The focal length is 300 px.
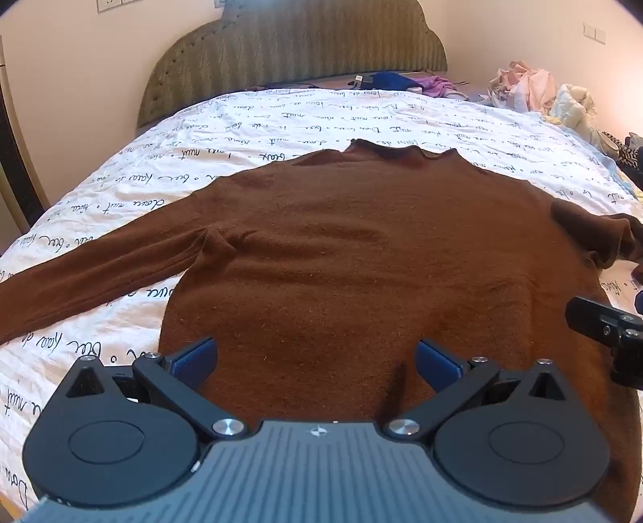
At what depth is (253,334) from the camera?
0.18 m

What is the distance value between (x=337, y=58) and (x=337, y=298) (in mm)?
1444

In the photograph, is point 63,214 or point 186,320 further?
point 63,214

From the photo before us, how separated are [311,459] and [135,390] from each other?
6.5cm

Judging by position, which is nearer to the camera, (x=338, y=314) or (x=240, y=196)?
(x=338, y=314)

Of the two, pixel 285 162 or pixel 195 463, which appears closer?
pixel 195 463

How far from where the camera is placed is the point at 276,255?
0.809 feet

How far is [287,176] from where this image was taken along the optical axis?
0.34m

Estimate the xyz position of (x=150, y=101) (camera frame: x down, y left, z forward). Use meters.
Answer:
(-0.581, 0.573, 0.802)

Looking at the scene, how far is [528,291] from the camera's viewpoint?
0.19m

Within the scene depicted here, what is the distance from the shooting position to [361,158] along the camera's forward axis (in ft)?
1.26

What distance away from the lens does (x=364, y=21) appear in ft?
3.76

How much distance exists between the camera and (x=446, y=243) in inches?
9.89

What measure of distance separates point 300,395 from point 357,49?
163.5 cm

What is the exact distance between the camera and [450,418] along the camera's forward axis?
0.06m

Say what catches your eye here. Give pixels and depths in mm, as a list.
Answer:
- brown long-sleeved sweater (362, 250): 248 mm

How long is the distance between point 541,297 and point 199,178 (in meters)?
0.41

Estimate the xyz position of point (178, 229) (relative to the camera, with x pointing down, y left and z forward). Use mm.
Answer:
(-39, 137, 275)
